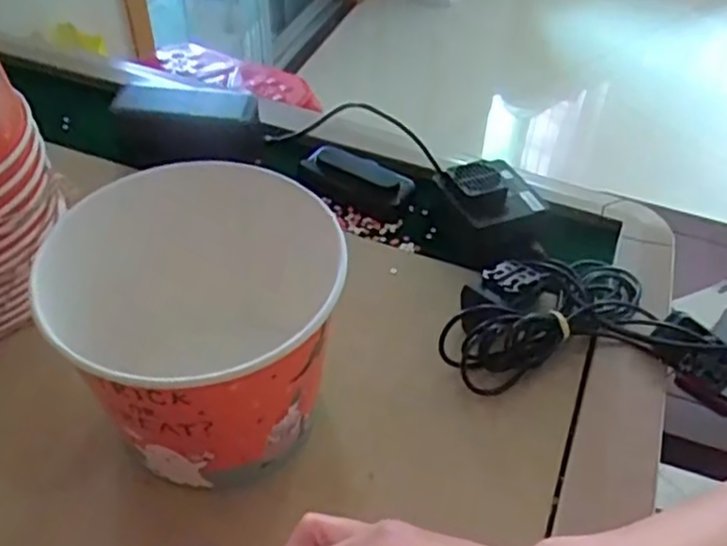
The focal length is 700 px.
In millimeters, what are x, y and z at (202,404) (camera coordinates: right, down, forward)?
(-79, 65, 347)

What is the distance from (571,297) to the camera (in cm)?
52.2

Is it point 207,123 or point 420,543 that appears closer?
point 420,543

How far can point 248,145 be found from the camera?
2.151 feet

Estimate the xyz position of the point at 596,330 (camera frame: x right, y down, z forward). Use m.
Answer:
(0.165, 0.041, 0.499)

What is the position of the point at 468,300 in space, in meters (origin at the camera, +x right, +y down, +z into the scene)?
(0.076, 0.020, 0.506)

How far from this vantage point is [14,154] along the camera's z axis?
0.47 m

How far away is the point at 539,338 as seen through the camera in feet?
1.65

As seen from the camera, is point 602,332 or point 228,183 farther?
point 602,332

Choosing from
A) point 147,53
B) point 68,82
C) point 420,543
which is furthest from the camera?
point 147,53

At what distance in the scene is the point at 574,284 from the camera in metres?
0.53

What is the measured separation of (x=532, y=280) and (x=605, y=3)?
2.51 m

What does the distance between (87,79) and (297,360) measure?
0.54m

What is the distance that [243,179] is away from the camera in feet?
1.39

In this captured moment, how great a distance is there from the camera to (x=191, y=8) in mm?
2119

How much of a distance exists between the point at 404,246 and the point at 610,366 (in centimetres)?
18.8

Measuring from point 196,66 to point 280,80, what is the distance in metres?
0.15

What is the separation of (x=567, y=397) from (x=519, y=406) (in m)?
0.04

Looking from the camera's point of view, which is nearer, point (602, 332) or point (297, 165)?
point (602, 332)

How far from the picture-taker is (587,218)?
0.60m

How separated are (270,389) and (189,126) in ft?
1.22

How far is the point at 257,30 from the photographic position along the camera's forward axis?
2.38m

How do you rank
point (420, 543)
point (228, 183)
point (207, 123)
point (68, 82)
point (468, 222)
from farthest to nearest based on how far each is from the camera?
point (68, 82) > point (207, 123) > point (468, 222) > point (228, 183) > point (420, 543)
